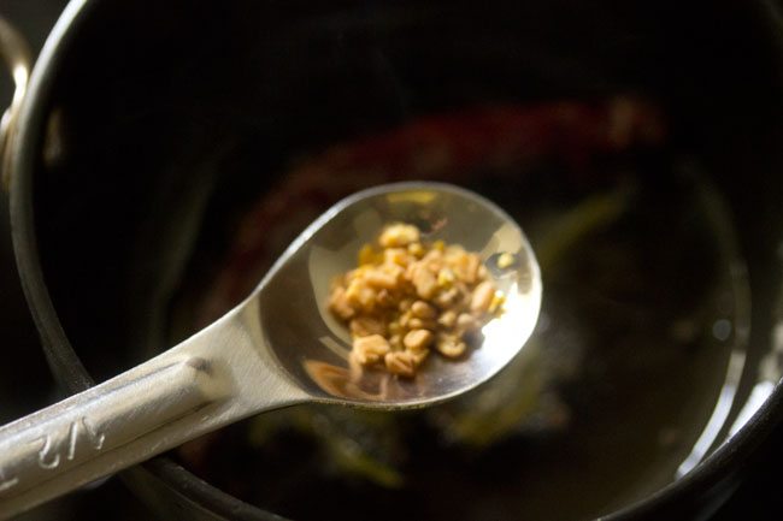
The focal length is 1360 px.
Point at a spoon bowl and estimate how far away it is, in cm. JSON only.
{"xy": [339, 255], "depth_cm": 17.1}
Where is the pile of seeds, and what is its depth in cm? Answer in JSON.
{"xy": [412, 301], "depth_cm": 16.3}
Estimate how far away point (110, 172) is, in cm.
17.9
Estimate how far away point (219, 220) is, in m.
0.190
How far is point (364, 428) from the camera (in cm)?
17.2
